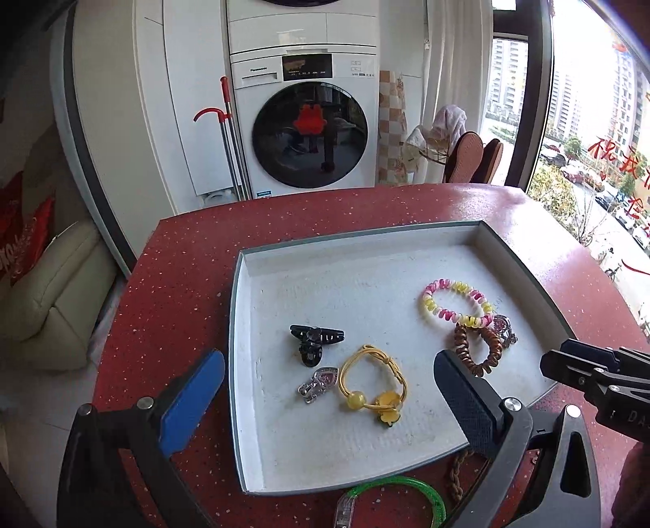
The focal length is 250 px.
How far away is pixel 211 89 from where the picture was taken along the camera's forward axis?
2.289 feet

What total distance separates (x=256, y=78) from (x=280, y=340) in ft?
3.20

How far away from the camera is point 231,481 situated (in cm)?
12.1

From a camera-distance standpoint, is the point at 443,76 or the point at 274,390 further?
the point at 443,76

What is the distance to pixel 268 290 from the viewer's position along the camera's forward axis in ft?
0.79

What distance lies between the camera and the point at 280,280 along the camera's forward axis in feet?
0.82

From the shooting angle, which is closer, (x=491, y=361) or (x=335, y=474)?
(x=335, y=474)

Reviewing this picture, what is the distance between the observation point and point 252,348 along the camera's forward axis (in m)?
0.20

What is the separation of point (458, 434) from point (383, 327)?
0.11 m

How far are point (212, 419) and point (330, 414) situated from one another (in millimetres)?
92

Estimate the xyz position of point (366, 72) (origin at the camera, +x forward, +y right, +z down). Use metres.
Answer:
(0.764, 0.158, -0.842)

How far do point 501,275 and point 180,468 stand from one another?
36.6 centimetres

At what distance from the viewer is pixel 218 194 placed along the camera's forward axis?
104.6cm

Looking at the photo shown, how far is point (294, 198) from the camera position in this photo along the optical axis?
377 mm

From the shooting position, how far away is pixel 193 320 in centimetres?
22.1

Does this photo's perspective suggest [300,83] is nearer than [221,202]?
Yes

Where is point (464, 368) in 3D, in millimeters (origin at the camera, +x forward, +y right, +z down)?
(84, 54, 36)

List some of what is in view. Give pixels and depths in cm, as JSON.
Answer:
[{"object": "shallow grey tray", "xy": [238, 366], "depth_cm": 16.4}, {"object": "silver heart-shaped charm", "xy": [318, 384], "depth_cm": 16.9}, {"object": "red speckled table", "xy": [175, 284], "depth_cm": 25.7}]
